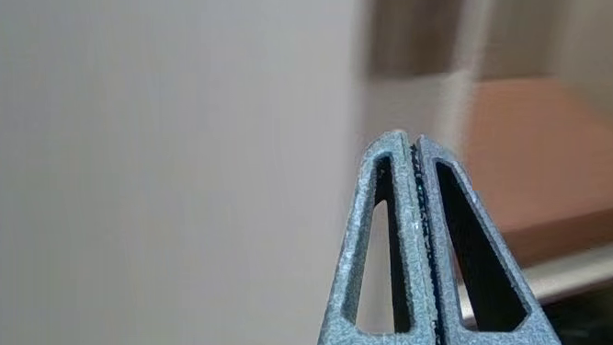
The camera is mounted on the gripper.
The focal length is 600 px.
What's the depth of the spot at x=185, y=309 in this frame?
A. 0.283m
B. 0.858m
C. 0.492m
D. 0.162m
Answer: C
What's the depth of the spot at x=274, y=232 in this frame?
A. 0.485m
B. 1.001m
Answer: A
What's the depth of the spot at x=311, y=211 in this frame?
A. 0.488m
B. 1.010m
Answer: A
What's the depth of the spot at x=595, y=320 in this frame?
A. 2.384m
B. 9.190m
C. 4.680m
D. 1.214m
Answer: D
